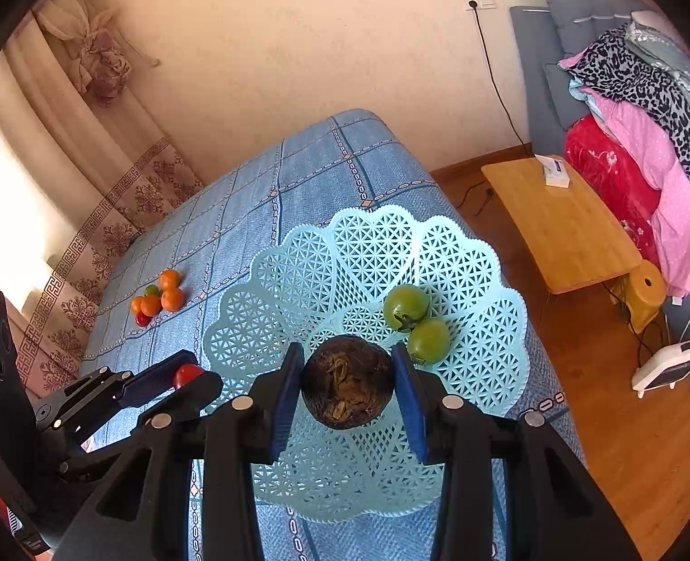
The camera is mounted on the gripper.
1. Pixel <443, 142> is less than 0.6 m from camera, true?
no
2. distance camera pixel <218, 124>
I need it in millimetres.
1014 mm
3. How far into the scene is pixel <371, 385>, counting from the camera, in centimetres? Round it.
11 cm
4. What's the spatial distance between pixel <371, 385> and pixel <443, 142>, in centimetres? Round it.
140 cm
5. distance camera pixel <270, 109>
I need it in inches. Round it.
40 in
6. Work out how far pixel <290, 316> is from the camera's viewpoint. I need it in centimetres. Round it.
23 cm
